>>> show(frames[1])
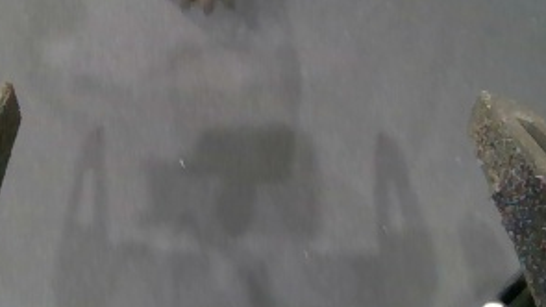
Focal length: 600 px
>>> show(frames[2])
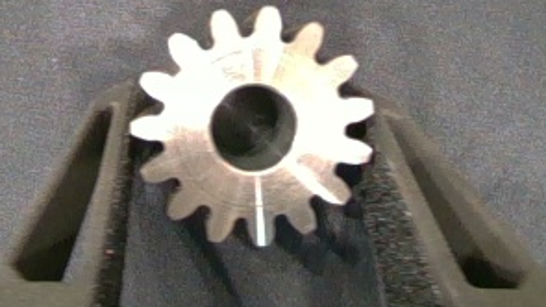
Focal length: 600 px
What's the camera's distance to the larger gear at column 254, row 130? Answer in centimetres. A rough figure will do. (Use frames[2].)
The depth is 12 cm.

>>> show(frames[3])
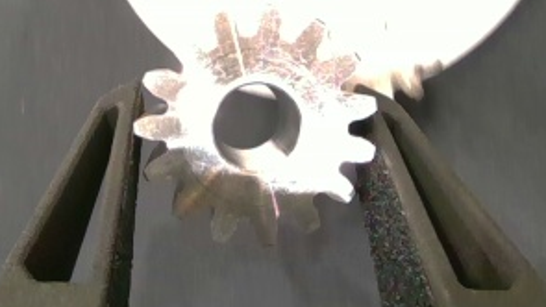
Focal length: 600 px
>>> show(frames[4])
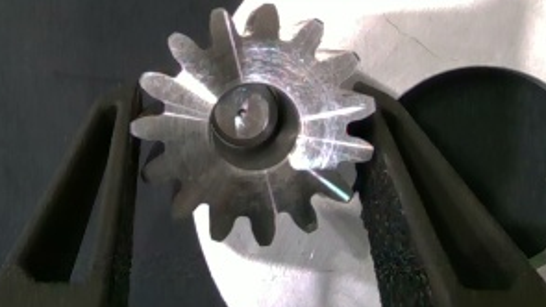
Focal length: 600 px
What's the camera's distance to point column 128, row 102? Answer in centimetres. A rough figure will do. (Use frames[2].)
It's about 11 cm away.

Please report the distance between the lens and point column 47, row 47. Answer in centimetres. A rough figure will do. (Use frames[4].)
Around 16 cm.

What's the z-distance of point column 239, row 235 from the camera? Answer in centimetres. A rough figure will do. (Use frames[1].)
About 21 cm.

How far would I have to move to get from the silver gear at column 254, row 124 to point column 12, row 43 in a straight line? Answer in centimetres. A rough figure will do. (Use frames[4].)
About 9 cm apart.

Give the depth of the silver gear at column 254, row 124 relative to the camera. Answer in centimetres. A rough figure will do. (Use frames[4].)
10 cm from the camera.

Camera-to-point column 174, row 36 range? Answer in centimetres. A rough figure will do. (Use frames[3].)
Looks like 18 cm.

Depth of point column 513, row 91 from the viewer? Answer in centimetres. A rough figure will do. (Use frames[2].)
It's roughly 14 cm from the lens.

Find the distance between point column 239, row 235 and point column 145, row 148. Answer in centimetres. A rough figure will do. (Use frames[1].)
That's roughly 5 cm.

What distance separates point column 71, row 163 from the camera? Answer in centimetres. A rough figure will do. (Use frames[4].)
I'd estimate 9 cm.

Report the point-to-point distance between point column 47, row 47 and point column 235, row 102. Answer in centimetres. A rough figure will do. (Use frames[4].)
About 8 cm apart.

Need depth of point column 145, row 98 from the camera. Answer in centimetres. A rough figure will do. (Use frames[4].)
11 cm from the camera.

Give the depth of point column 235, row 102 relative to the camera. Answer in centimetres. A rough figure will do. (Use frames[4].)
Close to 10 cm.

